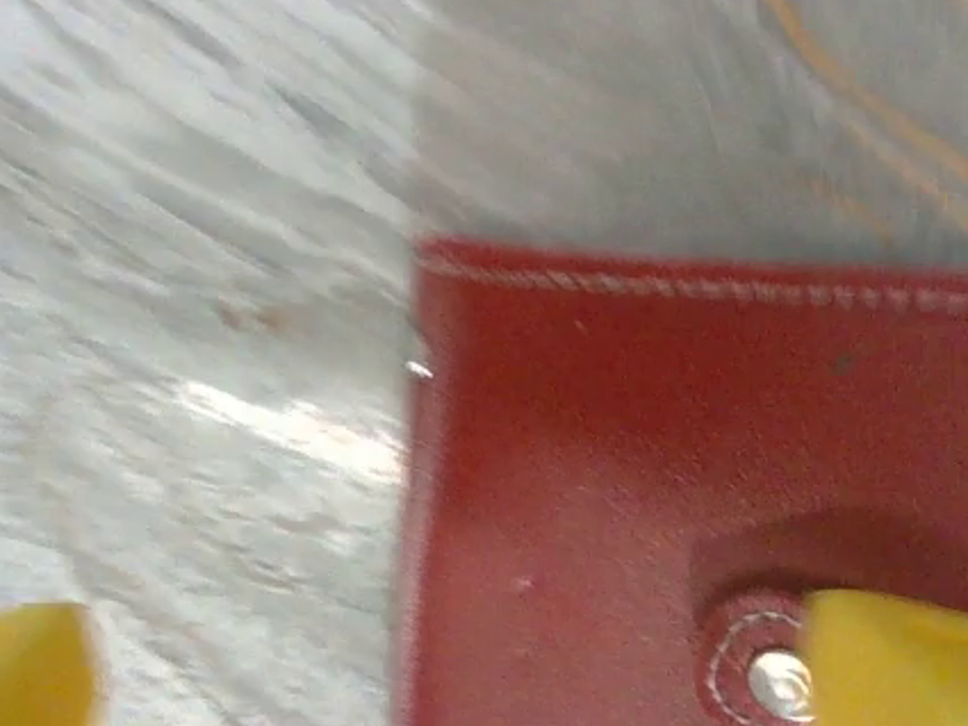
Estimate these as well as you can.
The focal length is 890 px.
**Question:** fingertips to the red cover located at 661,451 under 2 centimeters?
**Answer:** No

